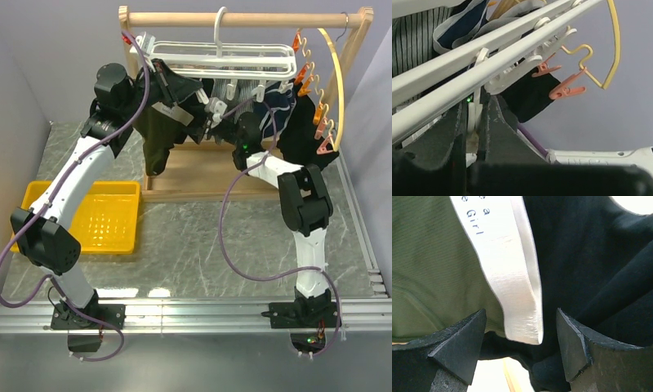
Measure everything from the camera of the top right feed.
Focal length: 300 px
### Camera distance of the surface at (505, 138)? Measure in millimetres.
92 millimetres

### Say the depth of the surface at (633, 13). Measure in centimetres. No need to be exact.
65 centimetres

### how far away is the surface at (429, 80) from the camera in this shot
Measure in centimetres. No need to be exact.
11 centimetres

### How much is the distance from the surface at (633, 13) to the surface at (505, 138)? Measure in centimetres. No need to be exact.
64 centimetres

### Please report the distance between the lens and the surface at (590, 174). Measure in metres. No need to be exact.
0.03 metres

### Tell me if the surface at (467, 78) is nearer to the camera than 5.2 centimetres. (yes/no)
no

